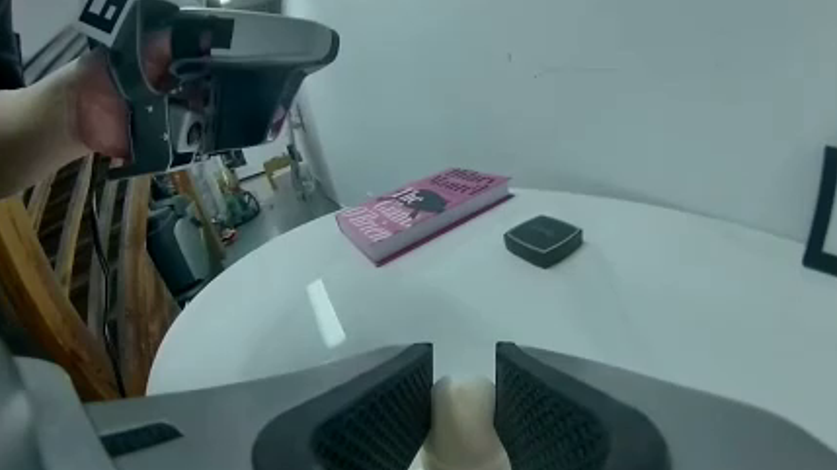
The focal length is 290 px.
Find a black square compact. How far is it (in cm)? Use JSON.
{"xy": [545, 238], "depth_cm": 30.1}
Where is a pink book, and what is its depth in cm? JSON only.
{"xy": [424, 209], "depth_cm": 40.4}
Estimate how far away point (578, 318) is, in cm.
21.9
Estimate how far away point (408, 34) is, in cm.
72.0
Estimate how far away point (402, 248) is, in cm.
36.6
